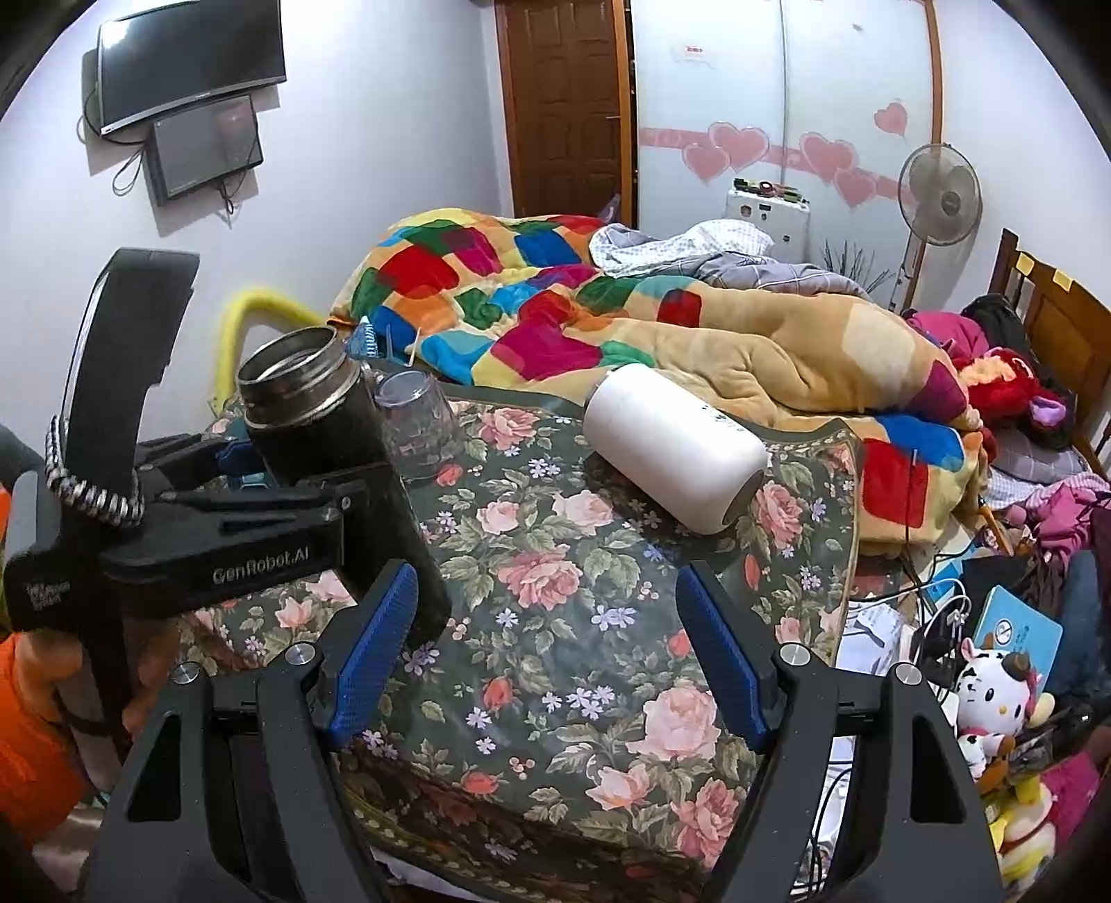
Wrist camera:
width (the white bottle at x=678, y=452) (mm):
77
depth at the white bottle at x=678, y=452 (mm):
273
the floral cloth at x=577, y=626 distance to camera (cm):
26.8
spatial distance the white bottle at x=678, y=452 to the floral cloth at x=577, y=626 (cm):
13.2
